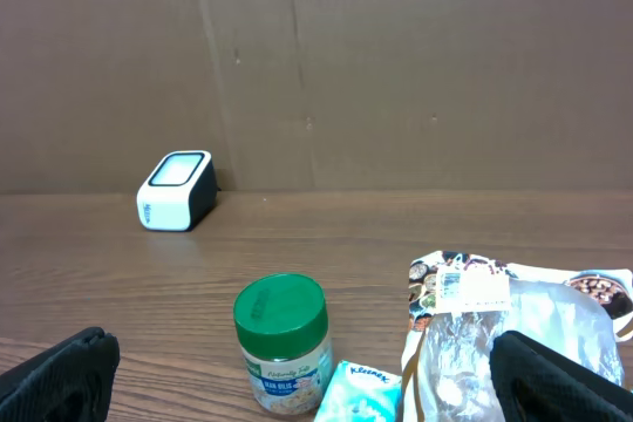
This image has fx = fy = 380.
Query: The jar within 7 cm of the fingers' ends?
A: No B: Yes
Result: A
